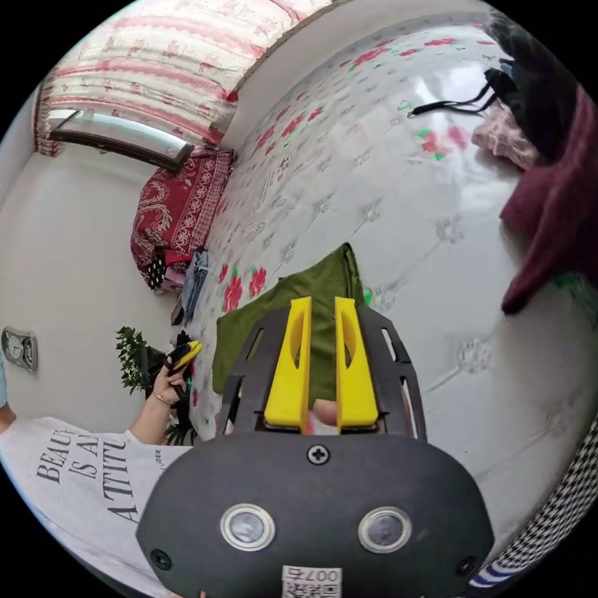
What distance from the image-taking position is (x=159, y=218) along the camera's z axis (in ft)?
4.79

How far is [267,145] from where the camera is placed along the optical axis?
1.12 meters

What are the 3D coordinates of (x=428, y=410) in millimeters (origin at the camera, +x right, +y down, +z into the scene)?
(172, 150, 199)

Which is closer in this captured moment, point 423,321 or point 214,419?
point 423,321

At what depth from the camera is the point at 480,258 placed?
0.19 m

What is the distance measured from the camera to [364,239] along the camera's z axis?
0.35 meters

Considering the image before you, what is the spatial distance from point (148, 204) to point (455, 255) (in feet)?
7.27

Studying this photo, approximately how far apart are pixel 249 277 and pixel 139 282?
2019 mm

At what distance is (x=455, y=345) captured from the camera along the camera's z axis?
19.8 cm

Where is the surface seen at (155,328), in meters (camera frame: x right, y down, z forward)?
(-1.654, 0.321, 1.889)

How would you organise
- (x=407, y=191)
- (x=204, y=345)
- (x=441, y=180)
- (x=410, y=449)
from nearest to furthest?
(x=410, y=449) < (x=441, y=180) < (x=407, y=191) < (x=204, y=345)

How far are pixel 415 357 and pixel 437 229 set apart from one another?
19.9 centimetres

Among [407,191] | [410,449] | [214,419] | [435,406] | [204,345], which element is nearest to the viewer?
[410,449]

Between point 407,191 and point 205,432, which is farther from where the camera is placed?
point 205,432

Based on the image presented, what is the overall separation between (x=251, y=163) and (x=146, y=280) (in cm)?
168.5

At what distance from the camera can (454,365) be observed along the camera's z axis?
0.19 meters

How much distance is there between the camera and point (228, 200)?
1446 millimetres

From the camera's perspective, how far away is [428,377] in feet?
0.70

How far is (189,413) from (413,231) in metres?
1.47

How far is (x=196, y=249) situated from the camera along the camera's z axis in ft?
4.99

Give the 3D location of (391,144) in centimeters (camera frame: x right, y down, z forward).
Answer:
(21.4, -36.7, 34.4)

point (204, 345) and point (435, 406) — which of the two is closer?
point (435, 406)

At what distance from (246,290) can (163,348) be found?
191.8 centimetres
